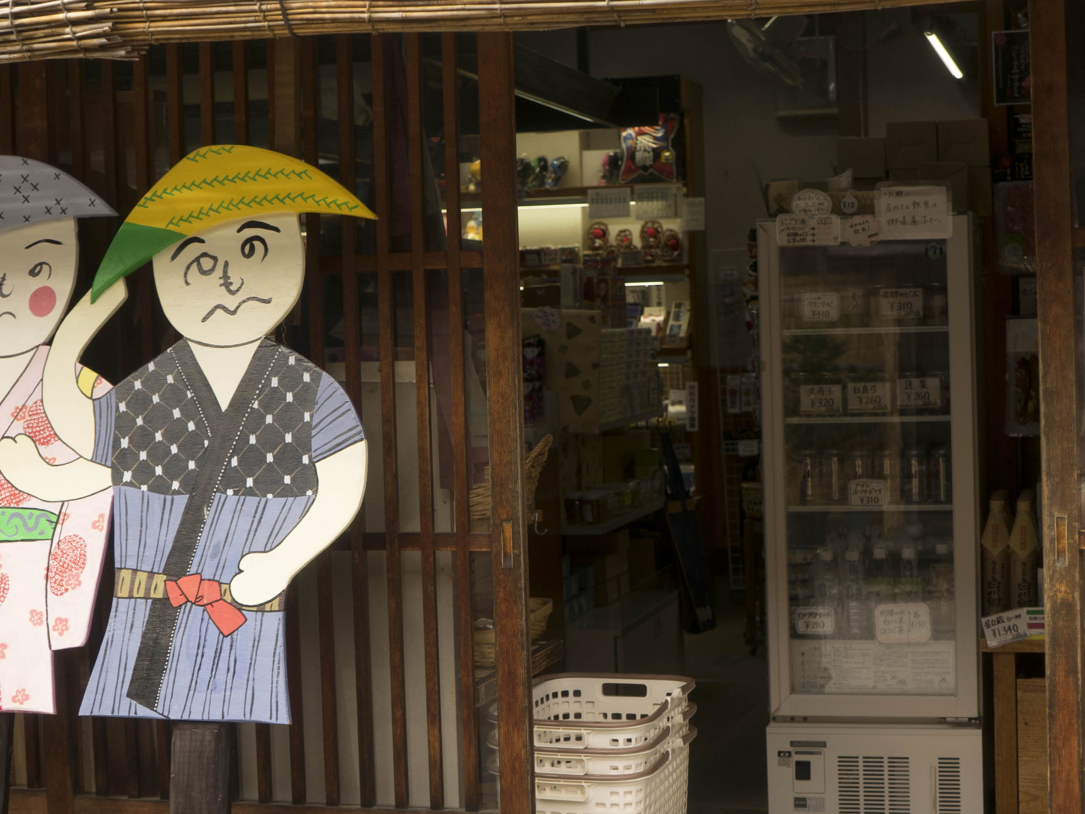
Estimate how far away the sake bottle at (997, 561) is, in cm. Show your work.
Opposite edges: (995, 491), (995, 614)
Actual size ~ 28.9 cm
Size in pixels = 614 - 491 = 123 px
Focal length ~ 1890 px
Distance from the camera = focal length * actual size / size in pixels = 1890 * 28.9 / 123 = 444.1 cm
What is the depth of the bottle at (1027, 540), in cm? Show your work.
Opposite edges: (1024, 489), (1026, 607)
Actual size ~ 27.7 cm
Size in pixels = sqrt((1026 - 1024)**2 + (607 - 489)**2) = 118 px
Distance from the camera = focal length * actual size / size in pixels = 1890 * 27.7 / 118 = 443.7 cm
